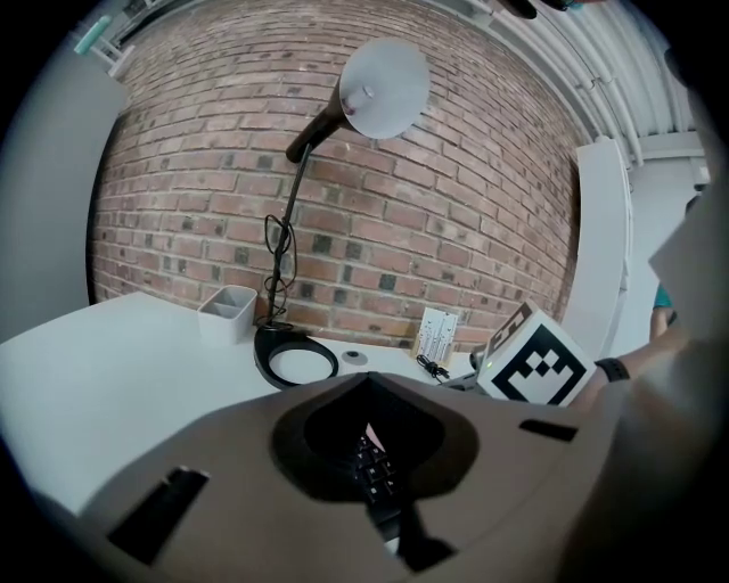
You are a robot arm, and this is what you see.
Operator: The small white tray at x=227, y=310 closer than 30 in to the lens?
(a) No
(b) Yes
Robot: (b) Yes
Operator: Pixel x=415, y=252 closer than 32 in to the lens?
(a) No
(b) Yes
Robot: (b) Yes
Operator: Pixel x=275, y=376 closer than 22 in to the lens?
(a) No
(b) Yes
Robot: (b) Yes
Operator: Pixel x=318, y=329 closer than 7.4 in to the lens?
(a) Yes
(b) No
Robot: (b) No
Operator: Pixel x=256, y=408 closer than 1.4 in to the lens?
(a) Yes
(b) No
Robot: (b) No
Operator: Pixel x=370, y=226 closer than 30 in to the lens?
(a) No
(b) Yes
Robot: (b) Yes
